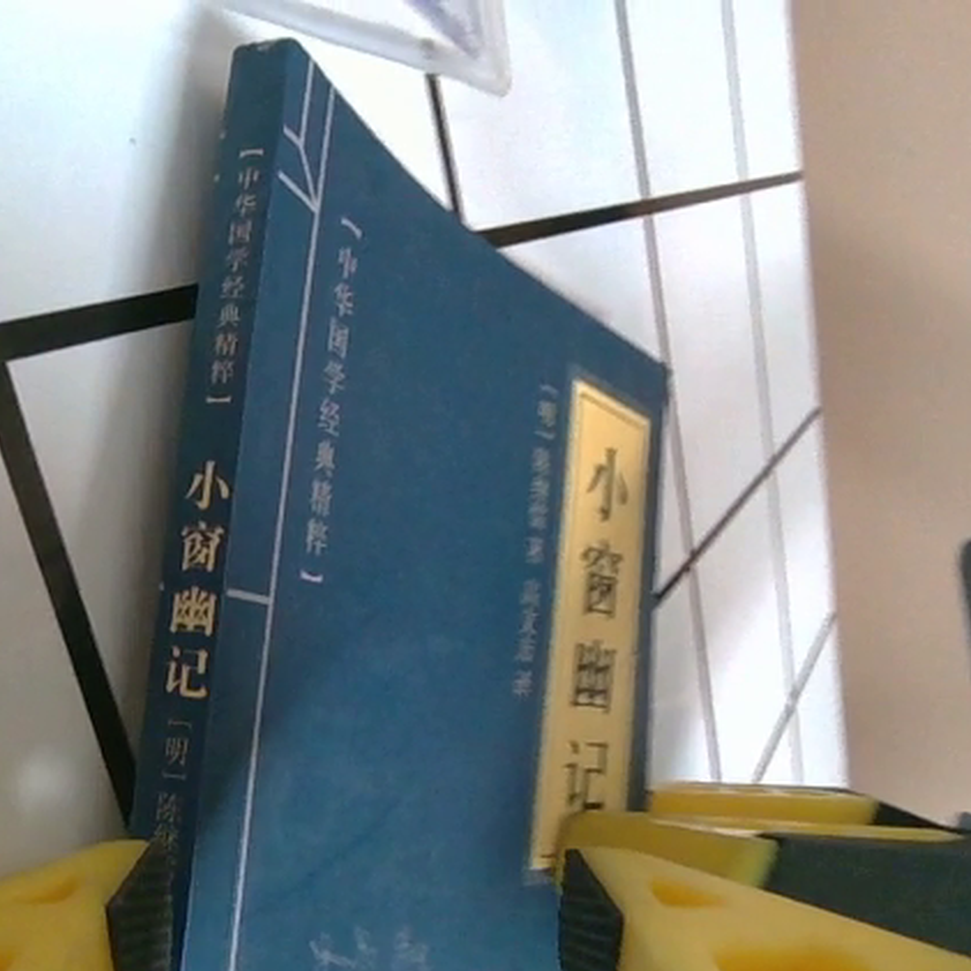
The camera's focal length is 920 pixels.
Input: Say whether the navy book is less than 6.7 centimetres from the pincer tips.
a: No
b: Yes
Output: b
